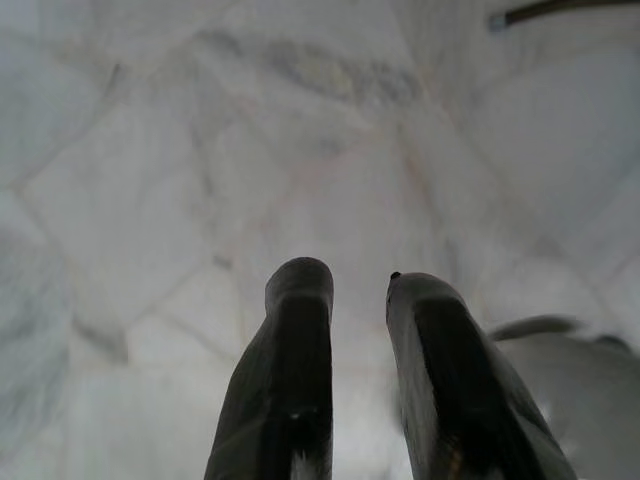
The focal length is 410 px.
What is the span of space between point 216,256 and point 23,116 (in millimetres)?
507

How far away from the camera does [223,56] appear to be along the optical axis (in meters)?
0.679

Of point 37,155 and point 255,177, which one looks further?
point 37,155

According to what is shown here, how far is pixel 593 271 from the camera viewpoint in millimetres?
620

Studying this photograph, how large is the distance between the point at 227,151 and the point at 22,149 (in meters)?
0.428

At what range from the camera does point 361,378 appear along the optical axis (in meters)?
0.635

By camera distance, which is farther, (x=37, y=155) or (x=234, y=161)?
(x=37, y=155)

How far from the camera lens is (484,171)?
25.11 inches

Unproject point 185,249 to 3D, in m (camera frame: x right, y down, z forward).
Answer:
(-0.230, 0.018, 0.667)

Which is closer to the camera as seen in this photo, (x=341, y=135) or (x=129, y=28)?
(x=341, y=135)

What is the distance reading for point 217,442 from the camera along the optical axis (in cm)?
6.4

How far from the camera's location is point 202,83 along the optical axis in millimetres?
680

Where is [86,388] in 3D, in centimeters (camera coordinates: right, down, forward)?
(-40.0, 25.2, 67.2)

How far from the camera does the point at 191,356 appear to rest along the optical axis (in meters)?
0.660

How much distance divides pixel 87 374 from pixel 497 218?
0.720 metres

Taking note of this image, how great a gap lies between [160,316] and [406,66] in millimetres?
576

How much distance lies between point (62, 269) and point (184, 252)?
0.717ft

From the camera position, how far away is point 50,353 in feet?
2.226

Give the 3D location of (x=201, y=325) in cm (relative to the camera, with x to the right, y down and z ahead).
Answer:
(-20.2, 14.2, 66.0)

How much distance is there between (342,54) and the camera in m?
0.662

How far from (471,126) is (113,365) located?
0.707 metres
